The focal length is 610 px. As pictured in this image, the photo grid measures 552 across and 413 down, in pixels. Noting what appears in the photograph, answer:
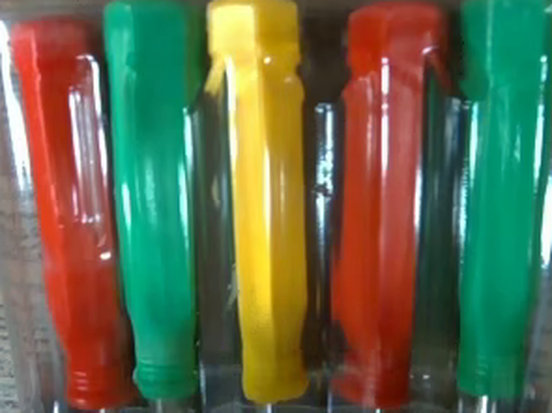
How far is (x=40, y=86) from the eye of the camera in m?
0.075

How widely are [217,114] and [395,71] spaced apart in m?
0.022

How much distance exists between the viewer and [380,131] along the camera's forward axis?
0.072m

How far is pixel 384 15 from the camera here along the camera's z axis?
73mm

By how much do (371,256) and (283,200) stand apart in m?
0.013

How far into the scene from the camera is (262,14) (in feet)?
0.240

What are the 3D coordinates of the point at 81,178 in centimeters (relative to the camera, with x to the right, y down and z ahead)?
(-2.4, -0.3, 7.6)

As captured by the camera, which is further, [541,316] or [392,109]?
[541,316]

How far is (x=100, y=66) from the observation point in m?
0.075

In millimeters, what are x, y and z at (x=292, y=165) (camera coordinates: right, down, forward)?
(2, -5, 75)

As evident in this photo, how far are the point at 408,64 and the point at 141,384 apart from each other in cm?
5.4

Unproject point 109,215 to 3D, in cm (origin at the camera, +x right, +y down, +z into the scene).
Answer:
(-2.1, 0.1, 7.7)

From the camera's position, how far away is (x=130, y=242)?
0.076 m

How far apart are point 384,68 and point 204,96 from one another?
21mm

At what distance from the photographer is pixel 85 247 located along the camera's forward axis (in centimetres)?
7.7

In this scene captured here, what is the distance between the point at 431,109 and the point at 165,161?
32 millimetres

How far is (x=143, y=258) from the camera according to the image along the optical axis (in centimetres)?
7.7

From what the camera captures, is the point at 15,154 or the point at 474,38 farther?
the point at 15,154

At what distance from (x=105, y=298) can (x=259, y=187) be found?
2.5cm

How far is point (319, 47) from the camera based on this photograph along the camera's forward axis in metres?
0.083
